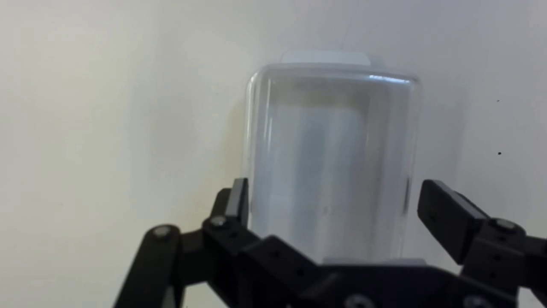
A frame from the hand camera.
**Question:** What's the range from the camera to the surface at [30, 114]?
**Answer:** 238 mm

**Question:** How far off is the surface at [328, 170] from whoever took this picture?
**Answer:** 230 mm

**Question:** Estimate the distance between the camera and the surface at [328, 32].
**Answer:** 218 mm

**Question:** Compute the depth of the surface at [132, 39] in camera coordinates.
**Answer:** 226 mm

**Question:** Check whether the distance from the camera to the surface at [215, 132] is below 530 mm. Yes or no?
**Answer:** yes

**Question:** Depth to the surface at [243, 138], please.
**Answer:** 232 mm

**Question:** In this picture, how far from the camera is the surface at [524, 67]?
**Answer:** 215 mm

